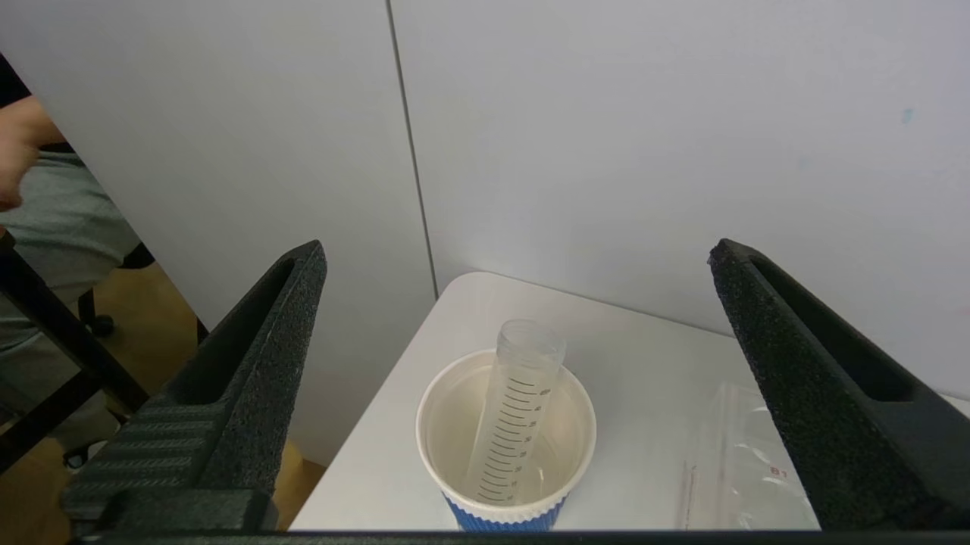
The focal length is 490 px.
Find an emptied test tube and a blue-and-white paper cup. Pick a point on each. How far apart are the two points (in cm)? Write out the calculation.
Emptied test tube: at (510, 402), depth ~ 25.0 cm
Blue-and-white paper cup: at (452, 402), depth ~ 24.7 cm
Difference in the image plane ~ 2.9 cm
Depth difference = 25.0 - 24.7 = 0.3 cm
Straight-line distance = sqrt(difference in the image plane**2 + depth difference**2) = sqrt(2.9**2 + 0.3**2) = 2.9 cm
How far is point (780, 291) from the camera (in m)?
0.101
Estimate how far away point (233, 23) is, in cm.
34.1
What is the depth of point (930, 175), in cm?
23.6
